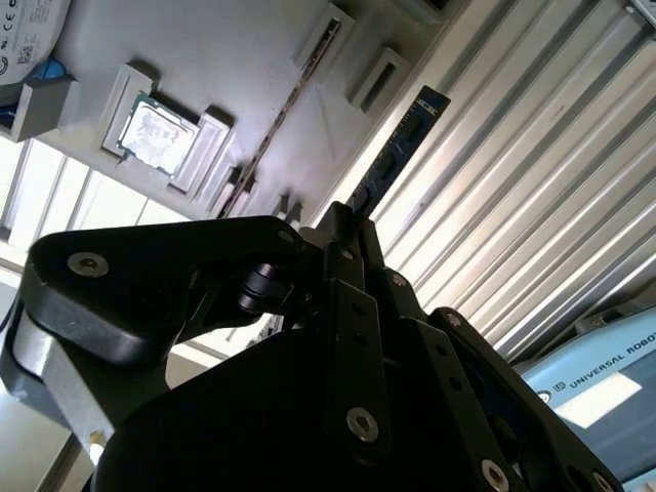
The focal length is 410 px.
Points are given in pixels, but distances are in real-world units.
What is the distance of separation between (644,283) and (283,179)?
0.978 ft

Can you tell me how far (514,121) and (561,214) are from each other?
0.082 metres

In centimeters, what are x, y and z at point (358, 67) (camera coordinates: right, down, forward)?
(1.8, -10.2, 23.1)

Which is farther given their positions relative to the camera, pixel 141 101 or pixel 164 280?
pixel 141 101

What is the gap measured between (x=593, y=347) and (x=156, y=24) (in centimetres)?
36.4

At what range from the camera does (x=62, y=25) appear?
20.9 cm

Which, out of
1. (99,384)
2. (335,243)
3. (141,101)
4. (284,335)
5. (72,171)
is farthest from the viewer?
(72,171)

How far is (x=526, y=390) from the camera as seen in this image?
0.099 m

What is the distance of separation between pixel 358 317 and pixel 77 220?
10.43 inches

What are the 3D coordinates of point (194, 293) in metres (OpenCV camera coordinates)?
(-0.029, 0.011, 0.090)

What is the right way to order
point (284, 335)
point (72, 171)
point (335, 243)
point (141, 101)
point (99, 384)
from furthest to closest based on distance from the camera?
1. point (72, 171)
2. point (141, 101)
3. point (335, 243)
4. point (284, 335)
5. point (99, 384)

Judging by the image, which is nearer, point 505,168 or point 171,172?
point 171,172

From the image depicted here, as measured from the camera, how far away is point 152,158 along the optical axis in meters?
0.240

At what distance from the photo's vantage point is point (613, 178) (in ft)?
0.908

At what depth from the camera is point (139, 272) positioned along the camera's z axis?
76mm

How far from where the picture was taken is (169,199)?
26.5 centimetres

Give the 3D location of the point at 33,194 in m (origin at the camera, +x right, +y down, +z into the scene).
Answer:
(-0.196, -0.034, 0.268)

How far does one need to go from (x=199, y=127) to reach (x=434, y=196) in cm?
15.8

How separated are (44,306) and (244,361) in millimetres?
35

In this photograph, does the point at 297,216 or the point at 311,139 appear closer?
the point at 311,139

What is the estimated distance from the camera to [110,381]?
0.067 meters

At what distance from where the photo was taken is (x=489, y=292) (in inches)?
12.59

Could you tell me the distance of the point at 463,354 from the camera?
0.106m
